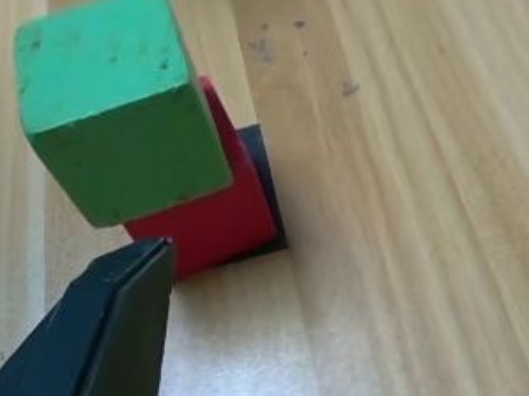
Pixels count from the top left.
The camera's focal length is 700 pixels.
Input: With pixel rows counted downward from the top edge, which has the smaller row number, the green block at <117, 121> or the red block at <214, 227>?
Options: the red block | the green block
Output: the green block
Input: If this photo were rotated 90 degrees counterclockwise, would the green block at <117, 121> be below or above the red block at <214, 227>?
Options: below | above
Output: below
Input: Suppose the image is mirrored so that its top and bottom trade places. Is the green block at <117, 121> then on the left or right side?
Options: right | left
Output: left
